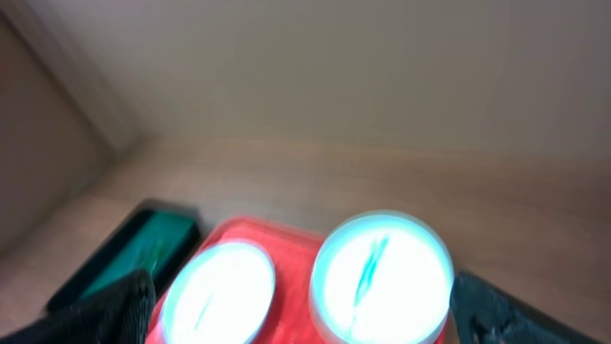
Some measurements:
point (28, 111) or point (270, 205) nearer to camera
point (270, 205)

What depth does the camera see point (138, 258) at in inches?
about 23.8 inches

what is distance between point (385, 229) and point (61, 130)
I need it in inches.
about 35.6 inches

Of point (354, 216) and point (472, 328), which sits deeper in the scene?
point (354, 216)

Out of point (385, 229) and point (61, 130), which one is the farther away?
point (61, 130)

